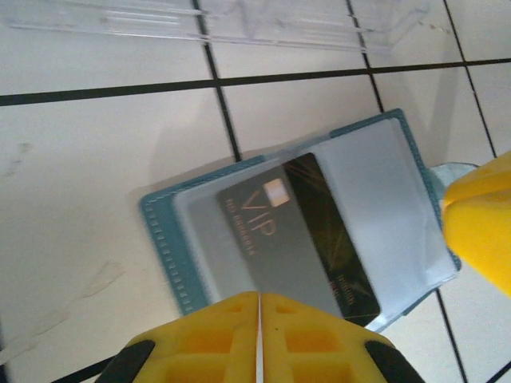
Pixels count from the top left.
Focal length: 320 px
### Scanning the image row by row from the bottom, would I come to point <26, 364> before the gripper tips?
Yes

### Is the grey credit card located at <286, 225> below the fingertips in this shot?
No

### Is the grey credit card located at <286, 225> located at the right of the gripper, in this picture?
Yes

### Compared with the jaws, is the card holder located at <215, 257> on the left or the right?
Left

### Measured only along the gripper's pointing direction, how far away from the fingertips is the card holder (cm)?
Roughly 3.4 cm

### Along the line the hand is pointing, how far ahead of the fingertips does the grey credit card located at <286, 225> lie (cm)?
Roughly 5.0 cm

